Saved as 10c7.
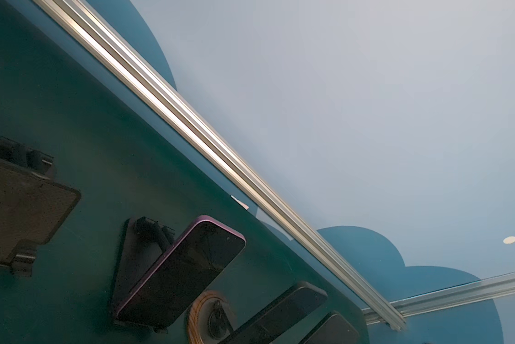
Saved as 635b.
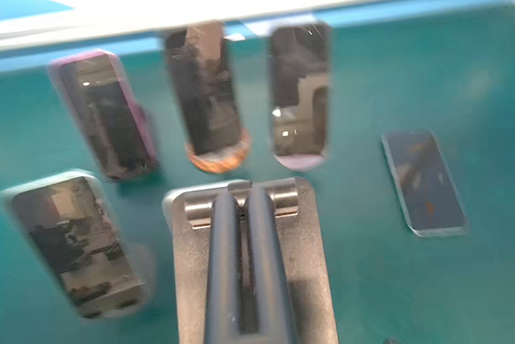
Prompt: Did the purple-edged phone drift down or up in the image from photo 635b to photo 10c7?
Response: down

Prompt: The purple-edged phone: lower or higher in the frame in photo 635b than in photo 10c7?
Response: higher

